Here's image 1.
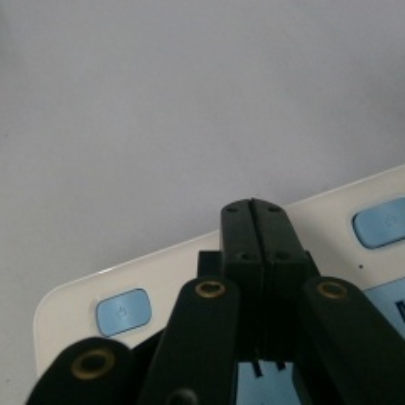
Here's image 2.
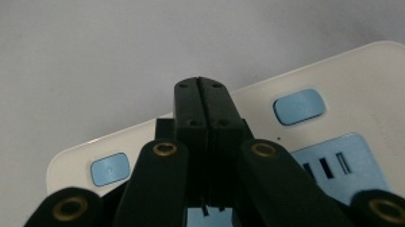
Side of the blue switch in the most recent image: right.
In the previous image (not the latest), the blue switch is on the left.
